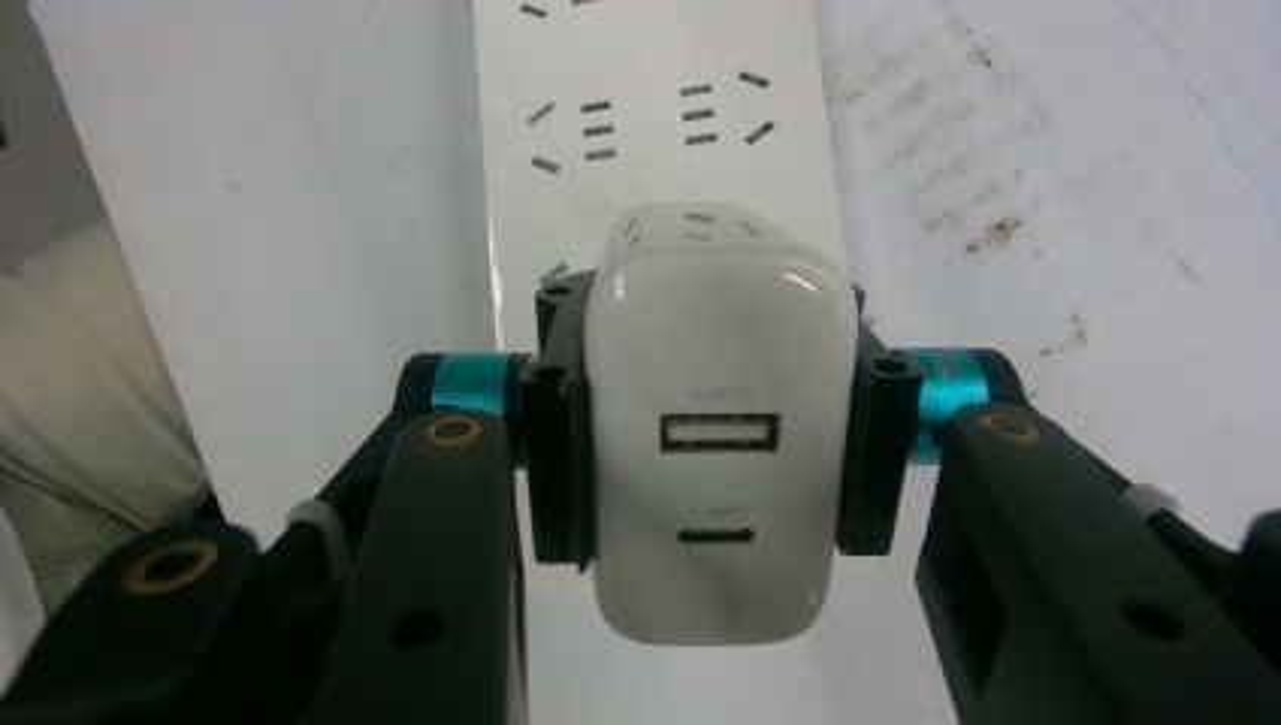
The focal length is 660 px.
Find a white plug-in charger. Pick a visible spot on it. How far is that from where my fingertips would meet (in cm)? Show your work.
Where the fingertips would meet: pixel (691, 400), depth ≈ 11.2 cm
White plug-in charger: pixel (723, 309), depth ≈ 8.1 cm
Forward = object depth - fingertip depth = 8.1 - 11.2 = -3.1 cm
Right of the fingertips ≈ 0.1 cm
Down from the fingertips ≈ -1.3 cm
Distance = √(forward² + right² + down²) = √((-3.1)² + 0.1² + (-1.3)²) = 3.4 cm
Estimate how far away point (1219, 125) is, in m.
0.170
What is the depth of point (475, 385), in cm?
9.0
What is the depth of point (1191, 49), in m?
0.173
